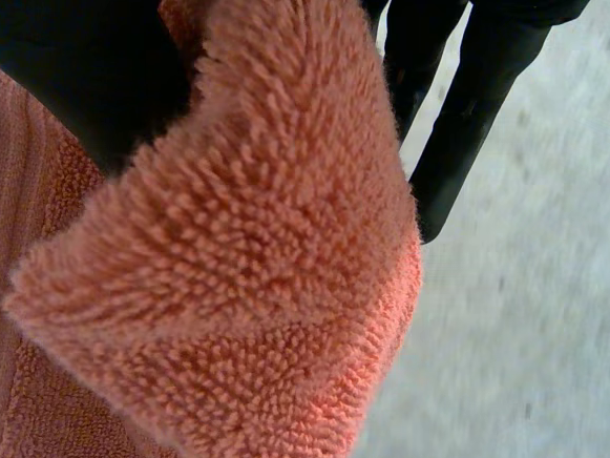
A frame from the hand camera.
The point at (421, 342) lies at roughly 447 mm from the camera.
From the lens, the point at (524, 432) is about 433 mm away.
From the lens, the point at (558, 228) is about 498 mm away.
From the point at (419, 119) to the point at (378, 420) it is 353 mm.
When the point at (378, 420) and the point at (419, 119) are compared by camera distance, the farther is the point at (419, 119).
